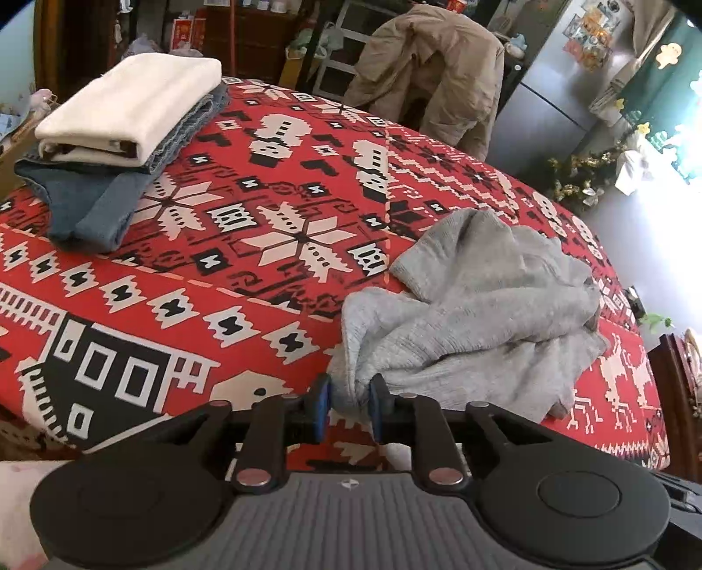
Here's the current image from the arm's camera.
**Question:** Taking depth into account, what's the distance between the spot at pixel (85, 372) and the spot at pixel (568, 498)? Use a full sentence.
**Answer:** The direct distance between the spot at pixel (85, 372) and the spot at pixel (568, 498) works out to 243 mm.

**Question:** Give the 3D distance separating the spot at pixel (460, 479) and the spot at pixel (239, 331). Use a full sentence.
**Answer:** The spot at pixel (460, 479) and the spot at pixel (239, 331) are 187 mm apart.

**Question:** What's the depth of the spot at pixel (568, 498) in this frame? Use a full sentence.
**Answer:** The distance from the camera to the spot at pixel (568, 498) is 46 mm.

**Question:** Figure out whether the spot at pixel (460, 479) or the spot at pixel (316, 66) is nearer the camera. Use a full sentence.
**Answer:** Between the spot at pixel (316, 66) and the spot at pixel (460, 479), the lens is nearest to the spot at pixel (460, 479).

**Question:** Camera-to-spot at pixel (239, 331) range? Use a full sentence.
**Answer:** The spot at pixel (239, 331) has a depth from the camera of 216 mm.

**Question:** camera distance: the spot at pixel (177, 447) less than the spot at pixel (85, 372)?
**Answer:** Yes.

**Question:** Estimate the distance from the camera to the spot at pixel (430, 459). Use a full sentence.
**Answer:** Looking through the camera, the spot at pixel (430, 459) is about 67 mm away.

